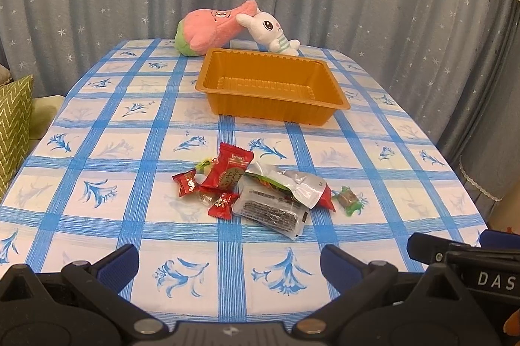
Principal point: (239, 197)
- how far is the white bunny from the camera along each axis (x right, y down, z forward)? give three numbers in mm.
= (85, -387, 630)
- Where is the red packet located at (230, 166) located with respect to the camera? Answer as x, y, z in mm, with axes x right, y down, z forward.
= (0, -14, 319)
